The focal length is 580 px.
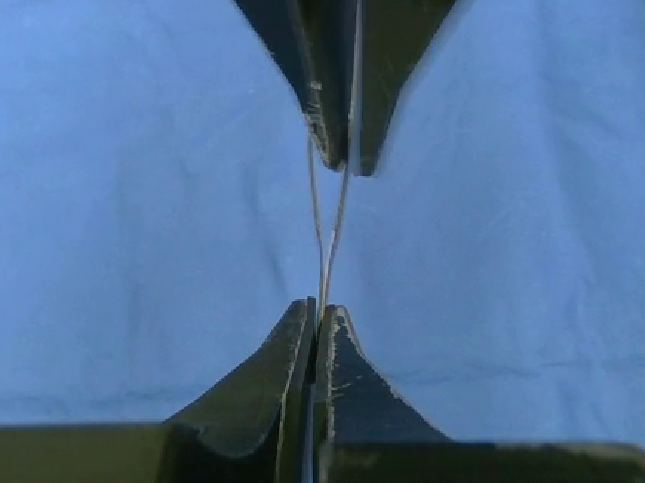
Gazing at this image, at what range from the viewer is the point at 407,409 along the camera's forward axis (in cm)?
8.3

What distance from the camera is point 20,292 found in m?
0.313

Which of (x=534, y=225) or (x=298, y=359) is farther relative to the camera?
(x=534, y=225)

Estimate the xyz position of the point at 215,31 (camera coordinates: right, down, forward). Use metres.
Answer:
(-0.064, -0.127, 0.349)

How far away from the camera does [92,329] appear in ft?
1.004

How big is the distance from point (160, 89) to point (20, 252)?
0.119m

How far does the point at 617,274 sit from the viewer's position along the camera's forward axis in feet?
0.987

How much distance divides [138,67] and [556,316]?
10.87 inches

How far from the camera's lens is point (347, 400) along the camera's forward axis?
0.279ft

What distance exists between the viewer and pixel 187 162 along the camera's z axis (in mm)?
328

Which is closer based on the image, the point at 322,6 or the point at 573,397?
the point at 322,6

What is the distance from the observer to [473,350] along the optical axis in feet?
0.966

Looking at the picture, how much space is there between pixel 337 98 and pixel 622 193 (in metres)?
0.246

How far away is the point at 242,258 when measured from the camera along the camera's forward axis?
1.024 feet

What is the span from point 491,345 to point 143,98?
0.240 meters

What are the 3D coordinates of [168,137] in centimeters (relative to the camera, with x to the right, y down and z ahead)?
(-8.8, -6.0, 33.2)

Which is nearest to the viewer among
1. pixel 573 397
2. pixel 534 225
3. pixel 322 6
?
pixel 322 6

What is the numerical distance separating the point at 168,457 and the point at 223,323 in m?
0.272

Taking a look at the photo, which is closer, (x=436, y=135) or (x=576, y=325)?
(x=576, y=325)

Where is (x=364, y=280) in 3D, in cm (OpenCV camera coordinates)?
(2.2, 2.1, 30.6)

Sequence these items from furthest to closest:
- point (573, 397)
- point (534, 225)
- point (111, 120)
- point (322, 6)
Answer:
point (111, 120) → point (534, 225) → point (573, 397) → point (322, 6)

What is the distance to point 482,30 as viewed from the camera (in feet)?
1.121

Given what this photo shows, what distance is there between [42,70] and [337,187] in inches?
7.50
